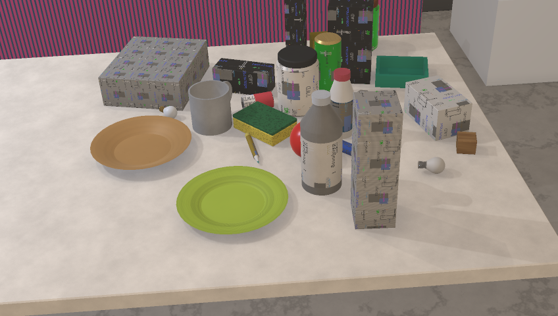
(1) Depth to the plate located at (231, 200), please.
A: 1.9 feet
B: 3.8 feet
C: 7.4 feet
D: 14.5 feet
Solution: B: 3.8 feet
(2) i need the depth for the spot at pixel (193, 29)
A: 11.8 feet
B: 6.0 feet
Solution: B: 6.0 feet
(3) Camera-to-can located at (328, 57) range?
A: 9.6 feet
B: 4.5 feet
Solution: B: 4.5 feet
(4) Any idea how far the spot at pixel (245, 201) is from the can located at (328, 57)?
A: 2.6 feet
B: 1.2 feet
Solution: B: 1.2 feet
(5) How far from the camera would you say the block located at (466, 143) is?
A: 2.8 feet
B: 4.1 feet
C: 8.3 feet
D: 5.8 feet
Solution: B: 4.1 feet
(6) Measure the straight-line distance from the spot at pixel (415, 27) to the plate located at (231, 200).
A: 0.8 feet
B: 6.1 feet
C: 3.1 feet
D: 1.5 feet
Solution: C: 3.1 feet
